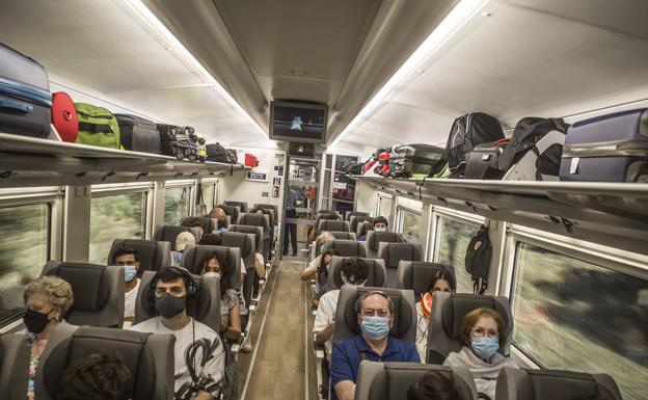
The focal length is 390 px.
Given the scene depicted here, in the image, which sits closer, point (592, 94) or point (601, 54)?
point (601, 54)

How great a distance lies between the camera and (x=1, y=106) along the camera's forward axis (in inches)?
65.1

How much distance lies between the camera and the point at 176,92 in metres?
4.40

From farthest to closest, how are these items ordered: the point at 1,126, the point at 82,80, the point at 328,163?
the point at 328,163
the point at 82,80
the point at 1,126

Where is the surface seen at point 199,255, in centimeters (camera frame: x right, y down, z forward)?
(-121, 54, 377)

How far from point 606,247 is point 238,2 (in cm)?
281

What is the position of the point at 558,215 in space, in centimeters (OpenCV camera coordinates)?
(138, 9, 229)

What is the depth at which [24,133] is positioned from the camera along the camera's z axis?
70.9 inches

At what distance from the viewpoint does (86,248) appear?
165 inches

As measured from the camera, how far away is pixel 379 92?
150 inches

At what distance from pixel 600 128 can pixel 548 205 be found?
3.23ft

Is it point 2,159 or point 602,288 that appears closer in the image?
point 2,159

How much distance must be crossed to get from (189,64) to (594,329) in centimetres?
389

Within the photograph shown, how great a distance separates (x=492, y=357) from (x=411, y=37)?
213 cm

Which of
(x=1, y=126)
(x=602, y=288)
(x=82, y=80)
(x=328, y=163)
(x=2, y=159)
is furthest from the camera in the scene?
(x=328, y=163)

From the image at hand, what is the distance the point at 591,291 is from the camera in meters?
2.96

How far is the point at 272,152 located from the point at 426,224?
558 centimetres

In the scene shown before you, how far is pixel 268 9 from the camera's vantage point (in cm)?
231

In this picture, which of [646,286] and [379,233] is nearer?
[646,286]

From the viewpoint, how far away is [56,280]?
2.64 meters

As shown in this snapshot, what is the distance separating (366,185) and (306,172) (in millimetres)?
2237

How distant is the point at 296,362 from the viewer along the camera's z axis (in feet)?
15.1

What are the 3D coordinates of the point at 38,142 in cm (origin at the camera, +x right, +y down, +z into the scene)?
(-129, -26, 176)
